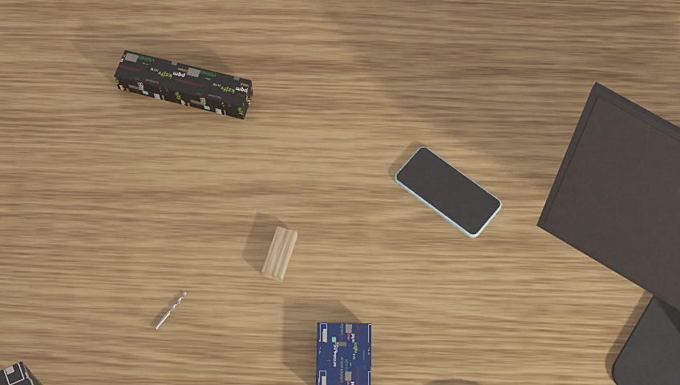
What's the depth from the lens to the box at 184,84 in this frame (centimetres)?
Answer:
162 cm
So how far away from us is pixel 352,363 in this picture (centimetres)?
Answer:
146 cm
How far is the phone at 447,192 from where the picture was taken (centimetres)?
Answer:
159 cm
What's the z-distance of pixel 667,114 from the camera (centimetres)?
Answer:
165 cm
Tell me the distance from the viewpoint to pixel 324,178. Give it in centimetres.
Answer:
160 cm
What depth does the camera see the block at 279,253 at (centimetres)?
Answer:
154 cm
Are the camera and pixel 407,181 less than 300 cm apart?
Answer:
Yes
